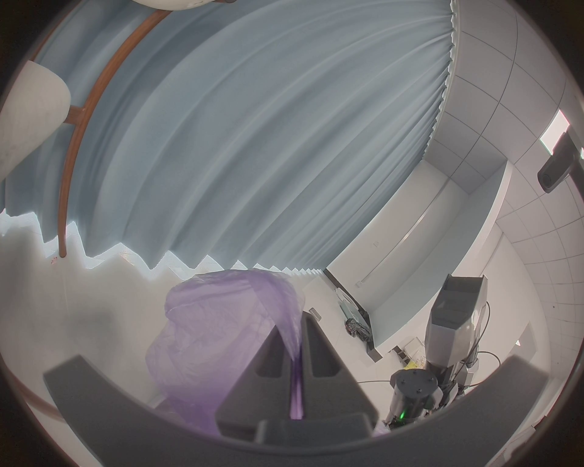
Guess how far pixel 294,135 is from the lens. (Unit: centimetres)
44.8 cm

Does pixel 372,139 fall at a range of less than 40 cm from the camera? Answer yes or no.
No

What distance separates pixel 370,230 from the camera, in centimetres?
229.4 cm

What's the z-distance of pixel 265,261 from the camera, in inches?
39.0 in

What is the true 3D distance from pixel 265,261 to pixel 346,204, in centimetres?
74.3 cm

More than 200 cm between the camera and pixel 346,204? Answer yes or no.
No

